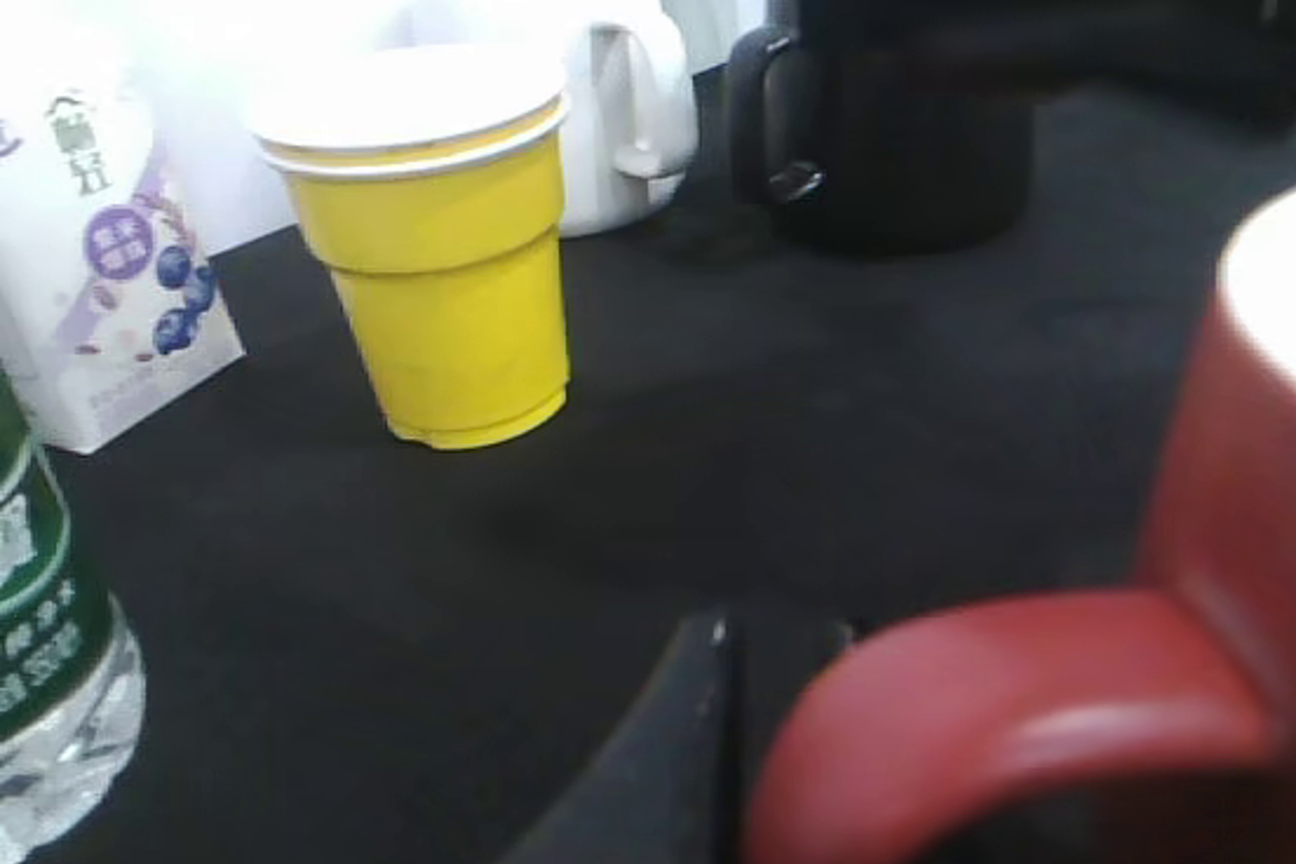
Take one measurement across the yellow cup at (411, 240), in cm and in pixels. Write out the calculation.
True size ≈ 10.3 cm
Edges: (407, 49), (417, 441)
Apparent size = √((417 - 407)² + (441 - 49)²) = 392 px
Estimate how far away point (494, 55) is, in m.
0.299
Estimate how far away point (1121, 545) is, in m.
0.237
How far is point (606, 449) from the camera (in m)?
0.281
